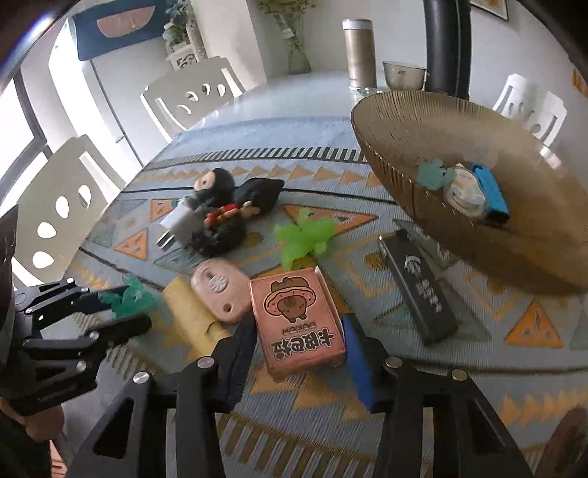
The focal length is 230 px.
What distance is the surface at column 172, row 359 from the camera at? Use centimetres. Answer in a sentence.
The depth of the surface at column 172, row 359 is 13.1 centimetres.
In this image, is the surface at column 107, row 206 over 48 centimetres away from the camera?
nope
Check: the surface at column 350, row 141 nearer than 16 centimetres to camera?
nope
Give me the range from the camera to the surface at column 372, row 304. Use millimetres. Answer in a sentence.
Relative to the camera, the surface at column 372, row 304 sits at a depth of 133 millimetres.
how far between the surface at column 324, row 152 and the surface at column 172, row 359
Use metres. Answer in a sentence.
The distance of the surface at column 324, row 152 from the surface at column 172, row 359 is about 0.252 metres.
